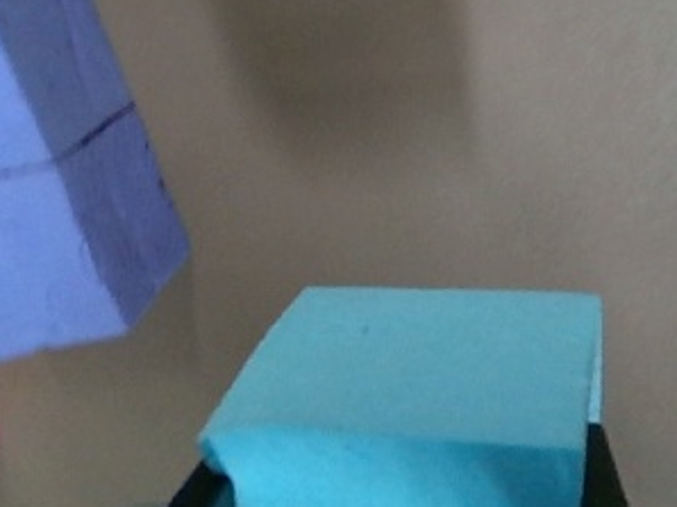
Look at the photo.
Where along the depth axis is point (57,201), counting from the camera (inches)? Roughly 10.8 inches.
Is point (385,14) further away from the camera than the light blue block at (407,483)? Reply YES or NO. YES
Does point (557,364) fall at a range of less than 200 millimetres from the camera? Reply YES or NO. YES
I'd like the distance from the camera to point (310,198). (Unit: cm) It's roughly 32.0 centimetres from the lens.
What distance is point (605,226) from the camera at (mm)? Roughly 302 millimetres.
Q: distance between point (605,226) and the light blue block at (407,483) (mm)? My estimate is 193 millimetres.
